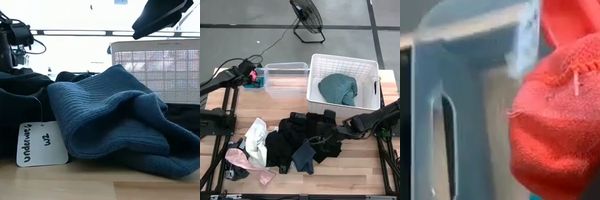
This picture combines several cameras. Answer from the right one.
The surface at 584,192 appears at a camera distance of 7.7 cm.
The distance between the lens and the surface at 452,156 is 20.3 cm.
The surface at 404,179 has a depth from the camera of 24.8 cm.
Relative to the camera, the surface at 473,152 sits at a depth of 23.1 cm.
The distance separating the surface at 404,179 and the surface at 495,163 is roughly 5.8 cm.
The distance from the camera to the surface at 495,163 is 23.9 cm.
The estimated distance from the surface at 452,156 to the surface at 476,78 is 6.9 cm.
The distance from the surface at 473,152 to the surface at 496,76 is 5.7 cm.
